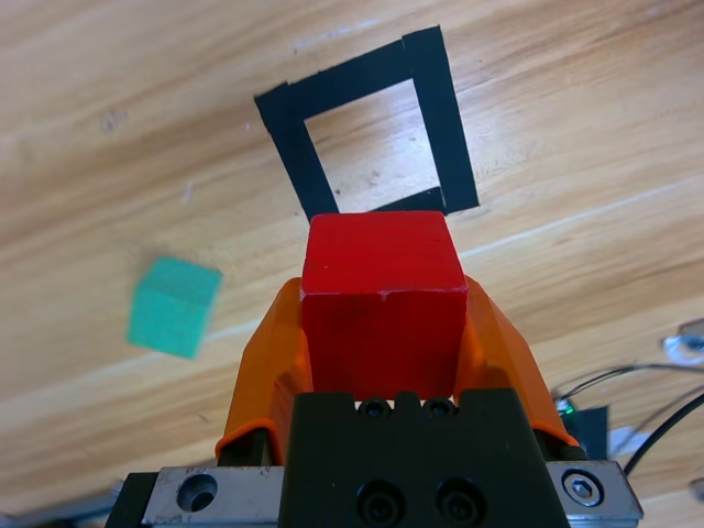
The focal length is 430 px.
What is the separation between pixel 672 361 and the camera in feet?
1.072

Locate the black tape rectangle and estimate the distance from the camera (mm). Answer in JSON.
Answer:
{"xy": [366, 123], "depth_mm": 238}

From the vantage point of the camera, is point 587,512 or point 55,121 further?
point 55,121

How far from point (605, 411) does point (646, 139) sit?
22.0 centimetres

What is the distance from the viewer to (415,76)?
0.747ft

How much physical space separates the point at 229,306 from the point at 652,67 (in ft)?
0.931

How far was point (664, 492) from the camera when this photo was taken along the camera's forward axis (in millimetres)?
399

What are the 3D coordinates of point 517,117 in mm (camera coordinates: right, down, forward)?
(93, -84, 239)

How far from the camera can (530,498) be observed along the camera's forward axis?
2.43 inches

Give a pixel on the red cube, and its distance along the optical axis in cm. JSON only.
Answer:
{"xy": [381, 298], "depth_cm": 10.6}

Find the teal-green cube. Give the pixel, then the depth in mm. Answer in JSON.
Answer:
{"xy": [172, 308], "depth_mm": 241}

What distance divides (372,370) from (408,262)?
3.1cm

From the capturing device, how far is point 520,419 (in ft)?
0.243

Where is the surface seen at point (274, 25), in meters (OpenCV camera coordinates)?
(-0.038, -0.121, 0.214)

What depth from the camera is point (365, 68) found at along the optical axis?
225mm

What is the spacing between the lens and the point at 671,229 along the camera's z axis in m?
0.275

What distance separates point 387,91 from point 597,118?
0.394ft

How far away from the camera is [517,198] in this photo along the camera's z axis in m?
0.262

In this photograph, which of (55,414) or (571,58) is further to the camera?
(55,414)

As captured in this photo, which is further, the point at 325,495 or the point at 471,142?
the point at 471,142
